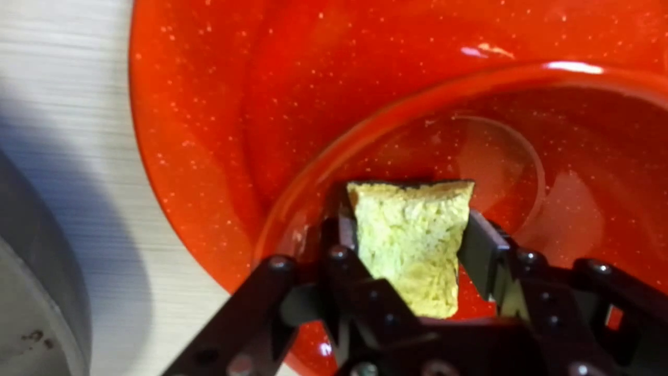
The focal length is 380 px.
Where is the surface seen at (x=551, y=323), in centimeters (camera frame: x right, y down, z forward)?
(5.0, 3.1, 8.8)

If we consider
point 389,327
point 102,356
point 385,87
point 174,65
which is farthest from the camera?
point 102,356

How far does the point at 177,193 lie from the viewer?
6.15 inches

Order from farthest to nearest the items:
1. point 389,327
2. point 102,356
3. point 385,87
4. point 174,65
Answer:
point 102,356
point 385,87
point 174,65
point 389,327

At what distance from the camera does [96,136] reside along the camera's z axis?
0.164 m

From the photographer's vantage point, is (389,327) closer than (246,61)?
Yes

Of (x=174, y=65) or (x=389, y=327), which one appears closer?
(x=389, y=327)

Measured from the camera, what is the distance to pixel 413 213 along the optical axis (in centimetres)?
15.2

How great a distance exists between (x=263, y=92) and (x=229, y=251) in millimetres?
71

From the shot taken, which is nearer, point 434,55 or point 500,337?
point 500,337

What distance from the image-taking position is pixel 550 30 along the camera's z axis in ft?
0.466

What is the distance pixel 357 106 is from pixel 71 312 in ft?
0.472

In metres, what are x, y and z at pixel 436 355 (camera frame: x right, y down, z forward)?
(0.020, 0.033, 0.076)

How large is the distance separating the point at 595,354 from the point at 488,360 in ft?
0.068

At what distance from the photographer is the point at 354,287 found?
101 mm

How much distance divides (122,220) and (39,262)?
49 millimetres

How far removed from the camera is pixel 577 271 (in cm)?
11.8

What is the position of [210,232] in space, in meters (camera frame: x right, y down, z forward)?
(-0.053, 0.019, 0.165)

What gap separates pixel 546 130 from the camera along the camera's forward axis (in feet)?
0.511

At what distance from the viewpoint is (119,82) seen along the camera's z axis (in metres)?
0.152

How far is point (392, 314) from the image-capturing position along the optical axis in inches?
3.60

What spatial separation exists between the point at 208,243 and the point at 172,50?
0.080 m

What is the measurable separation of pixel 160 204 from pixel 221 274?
41mm
